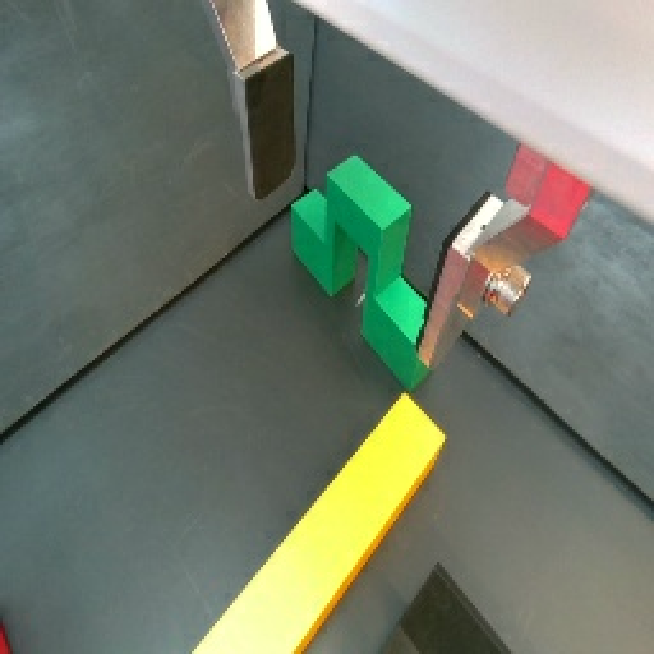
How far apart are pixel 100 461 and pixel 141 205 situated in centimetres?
16.2

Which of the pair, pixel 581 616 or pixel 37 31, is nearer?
pixel 581 616

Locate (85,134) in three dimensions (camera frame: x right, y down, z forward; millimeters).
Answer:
(-186, -117, 316)

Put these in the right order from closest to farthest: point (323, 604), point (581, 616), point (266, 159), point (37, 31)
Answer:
1. point (266, 159)
2. point (323, 604)
3. point (581, 616)
4. point (37, 31)

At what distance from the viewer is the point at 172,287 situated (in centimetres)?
36.6

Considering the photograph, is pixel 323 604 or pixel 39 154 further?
pixel 39 154

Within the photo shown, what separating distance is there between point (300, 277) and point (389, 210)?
12.5 cm

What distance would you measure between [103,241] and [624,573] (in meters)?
0.428

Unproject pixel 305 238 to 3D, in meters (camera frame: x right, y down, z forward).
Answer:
(-0.013, -0.064, 0.373)

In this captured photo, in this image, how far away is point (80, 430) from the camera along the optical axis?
1.026ft

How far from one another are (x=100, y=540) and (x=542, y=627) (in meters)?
0.296

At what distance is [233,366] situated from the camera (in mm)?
342

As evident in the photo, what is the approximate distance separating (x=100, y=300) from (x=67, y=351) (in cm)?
4.0

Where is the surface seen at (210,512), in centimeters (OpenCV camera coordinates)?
(-7.7, 9.8, 28.4)

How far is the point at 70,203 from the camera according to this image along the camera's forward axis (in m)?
0.314

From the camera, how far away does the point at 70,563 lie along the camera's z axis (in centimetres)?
26.8

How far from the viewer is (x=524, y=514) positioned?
0.284 m

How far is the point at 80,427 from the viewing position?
31.4cm

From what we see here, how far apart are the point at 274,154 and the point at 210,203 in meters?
0.262

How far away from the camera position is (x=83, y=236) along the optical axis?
0.321m

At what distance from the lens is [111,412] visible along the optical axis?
1.052ft

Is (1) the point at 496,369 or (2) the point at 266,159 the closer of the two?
(2) the point at 266,159

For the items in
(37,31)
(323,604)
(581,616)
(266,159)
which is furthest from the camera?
(37,31)
